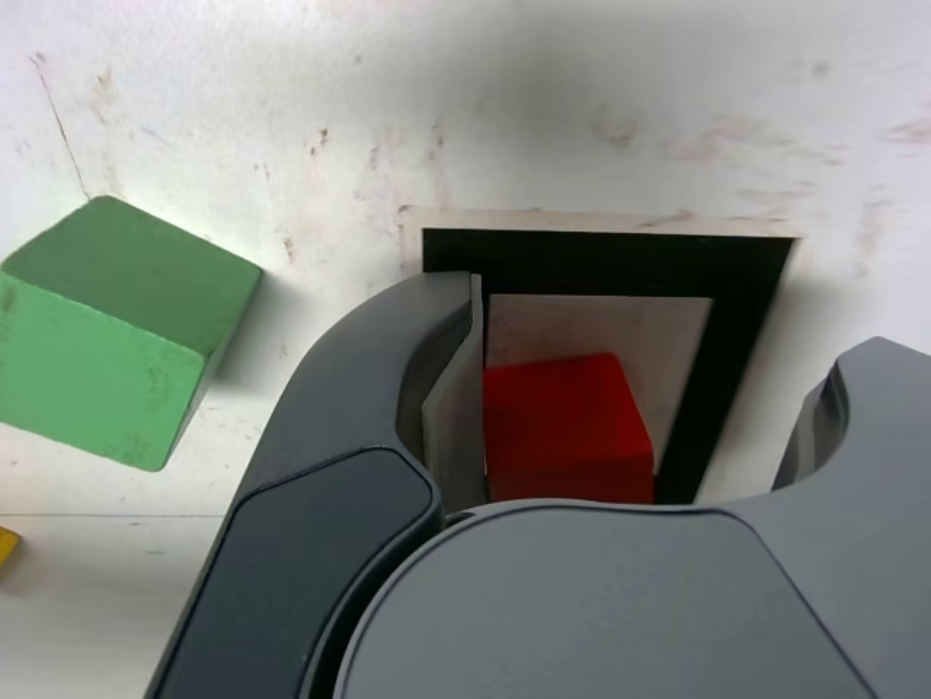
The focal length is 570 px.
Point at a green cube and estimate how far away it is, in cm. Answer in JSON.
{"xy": [121, 306], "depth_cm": 11.3}
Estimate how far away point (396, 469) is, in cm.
7.4
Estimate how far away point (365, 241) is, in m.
0.144
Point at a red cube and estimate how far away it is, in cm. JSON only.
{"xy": [568, 436], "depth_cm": 14.0}
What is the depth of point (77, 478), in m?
0.190
